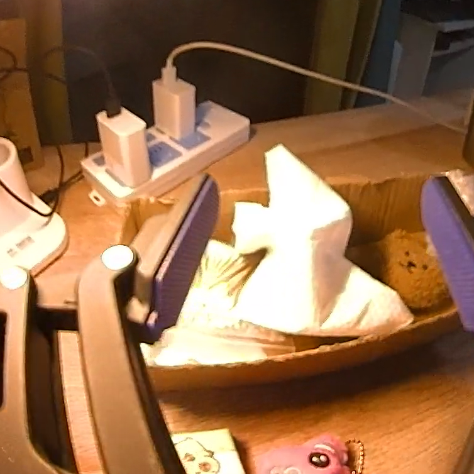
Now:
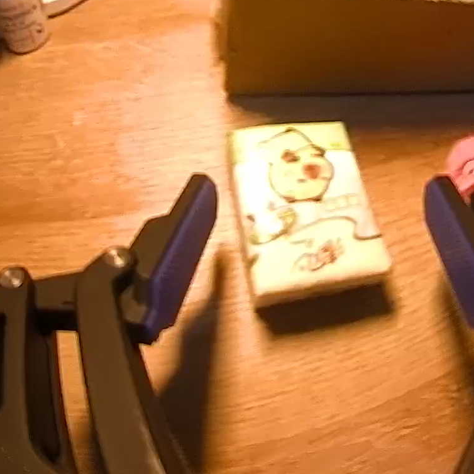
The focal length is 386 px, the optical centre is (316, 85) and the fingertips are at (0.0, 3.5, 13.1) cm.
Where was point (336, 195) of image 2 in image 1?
out of view
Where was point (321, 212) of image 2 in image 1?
out of view
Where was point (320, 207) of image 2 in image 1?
out of view
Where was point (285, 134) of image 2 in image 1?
[186, 441]
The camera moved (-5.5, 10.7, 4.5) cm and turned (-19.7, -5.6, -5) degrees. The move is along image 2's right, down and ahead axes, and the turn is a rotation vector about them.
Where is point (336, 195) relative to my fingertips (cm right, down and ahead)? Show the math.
Same point in image 1: out of view, so can't triangulate
Depth ≈ 12.6 cm
Right of the camera = (x - centre x) × depth / focal length = (336 - 316) × 12.6 / 386 = 0.7 cm
Down from the camera = (y - centre y) × depth / focal length = (195 - 85) × 12.6 / 386 = 3.6 cm
From the fingertips = (right, down, depth) - fingertips = (0.7, 3.6, 12.6) - (0.0, 3.5, 13.1) = (0.7, 0.1, -0.5) cm
Would closing now pinch that exact spot? yes
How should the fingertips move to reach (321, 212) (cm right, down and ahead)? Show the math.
Same point in image 1: out of view, so can't triangulate
Depth ≈ 12.0 cm
Right of the camera ≈ 0.2 cm
Down from the camera ≈ 4.1 cm
From the fingertips = (right, down, depth) - fingertips = (0.2, 4.1, 12.0) - (0.0, 3.5, 13.1) = (0.2, 0.6, -1.1) cm
Would closing now pinch that exact spot? yes
